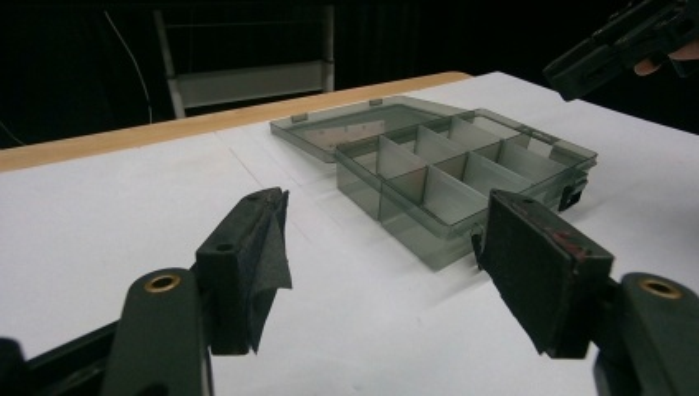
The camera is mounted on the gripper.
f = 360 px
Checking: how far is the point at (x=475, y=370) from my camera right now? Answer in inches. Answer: 7.4
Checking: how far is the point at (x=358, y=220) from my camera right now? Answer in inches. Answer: 11.4
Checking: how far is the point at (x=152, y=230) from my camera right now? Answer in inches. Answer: 10.5
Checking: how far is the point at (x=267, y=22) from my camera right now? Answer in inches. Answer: 67.0
